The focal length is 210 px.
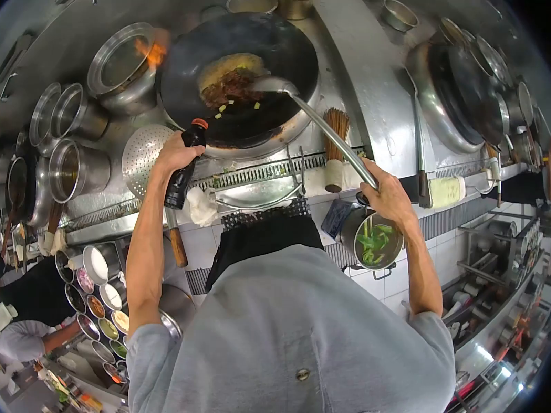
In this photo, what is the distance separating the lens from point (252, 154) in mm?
655

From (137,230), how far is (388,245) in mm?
966

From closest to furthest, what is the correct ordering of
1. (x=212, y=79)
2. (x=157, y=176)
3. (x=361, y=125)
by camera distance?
(x=157, y=176) → (x=212, y=79) → (x=361, y=125)

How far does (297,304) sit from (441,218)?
5.966ft

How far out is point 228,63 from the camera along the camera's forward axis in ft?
1.838

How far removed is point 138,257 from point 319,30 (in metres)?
0.939

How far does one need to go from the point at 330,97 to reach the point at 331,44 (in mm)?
230

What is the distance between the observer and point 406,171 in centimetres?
61.6

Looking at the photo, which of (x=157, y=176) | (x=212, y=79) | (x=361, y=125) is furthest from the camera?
(x=361, y=125)

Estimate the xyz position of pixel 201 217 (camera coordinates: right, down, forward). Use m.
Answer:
(-0.208, 0.030, 0.571)

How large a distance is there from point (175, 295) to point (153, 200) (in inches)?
48.81

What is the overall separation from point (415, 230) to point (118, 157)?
0.960 meters

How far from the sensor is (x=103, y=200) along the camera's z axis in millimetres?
662

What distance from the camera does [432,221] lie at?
1.398 meters

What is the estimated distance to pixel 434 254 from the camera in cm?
134.3

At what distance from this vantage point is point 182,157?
368 mm

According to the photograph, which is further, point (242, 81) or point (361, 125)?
point (361, 125)

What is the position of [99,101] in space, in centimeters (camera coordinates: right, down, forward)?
(-66.3, -41.7, 52.5)

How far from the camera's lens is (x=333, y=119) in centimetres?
61.4

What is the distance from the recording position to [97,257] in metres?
0.553

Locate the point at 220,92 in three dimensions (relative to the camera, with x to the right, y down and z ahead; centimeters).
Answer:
(-16.3, -35.3, 56.8)

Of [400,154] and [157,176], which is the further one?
[400,154]
